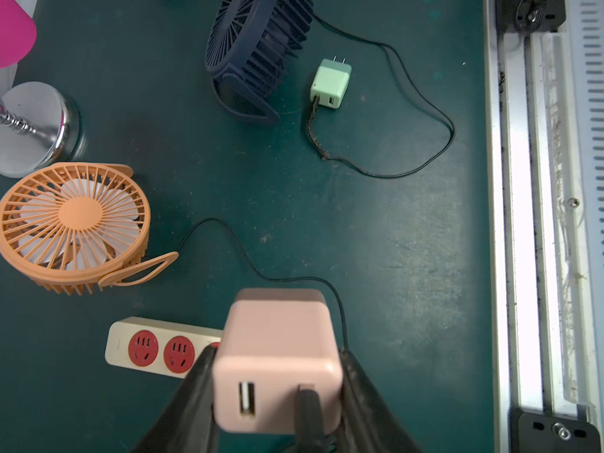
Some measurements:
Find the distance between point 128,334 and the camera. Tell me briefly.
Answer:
Looking through the camera, point 128,334 is about 0.281 m away.
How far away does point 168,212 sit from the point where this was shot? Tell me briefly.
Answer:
The depth of point 168,212 is 0.325 m.
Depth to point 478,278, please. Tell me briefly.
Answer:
Relative to the camera, point 478,278 sits at a depth of 0.303 m.
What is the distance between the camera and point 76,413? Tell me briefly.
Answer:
The estimated depth of point 76,413 from the camera is 0.297 m.
